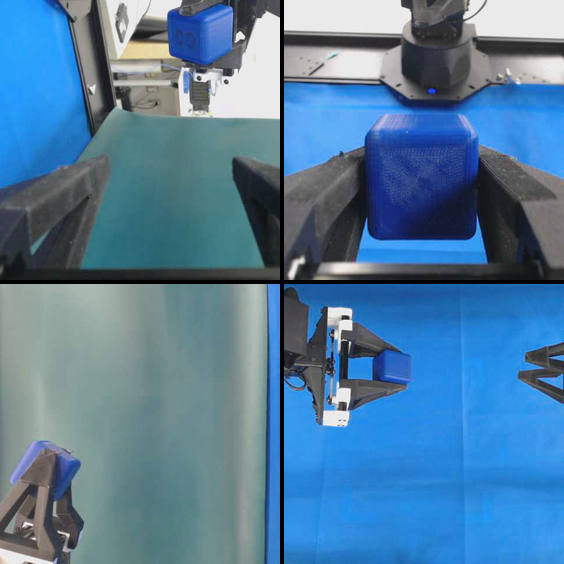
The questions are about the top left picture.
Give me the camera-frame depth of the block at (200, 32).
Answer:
around 29.3 centimetres
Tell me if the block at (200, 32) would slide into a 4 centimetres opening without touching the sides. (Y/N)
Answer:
N
